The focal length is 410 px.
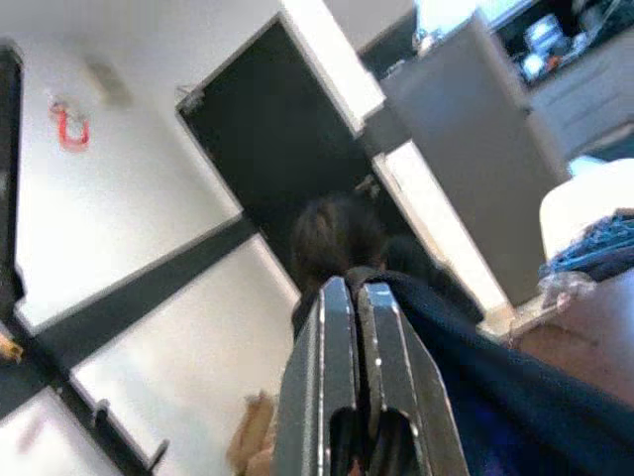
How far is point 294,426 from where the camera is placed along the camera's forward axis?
70 millimetres

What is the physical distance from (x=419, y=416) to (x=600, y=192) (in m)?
1.211

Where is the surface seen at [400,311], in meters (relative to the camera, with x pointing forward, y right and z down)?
(0.086, 0.017, 0.016)

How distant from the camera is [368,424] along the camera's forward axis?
71mm

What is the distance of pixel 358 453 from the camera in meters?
0.070

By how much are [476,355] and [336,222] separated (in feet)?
2.392

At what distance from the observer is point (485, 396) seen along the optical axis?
0.341 feet

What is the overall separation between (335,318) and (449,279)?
930mm

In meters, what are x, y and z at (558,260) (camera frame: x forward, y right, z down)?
(1.058, 0.627, 0.062)

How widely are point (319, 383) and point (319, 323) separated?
0.015m

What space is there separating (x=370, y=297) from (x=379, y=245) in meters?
0.765

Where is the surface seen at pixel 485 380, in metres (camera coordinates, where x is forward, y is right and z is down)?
(0.102, 0.042, 0.036)

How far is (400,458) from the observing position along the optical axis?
0.065 meters

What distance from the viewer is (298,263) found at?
2.843 feet

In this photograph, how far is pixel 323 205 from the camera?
34.23 inches

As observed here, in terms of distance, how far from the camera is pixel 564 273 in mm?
994

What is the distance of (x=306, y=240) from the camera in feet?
2.783

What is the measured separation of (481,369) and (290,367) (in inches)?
2.04
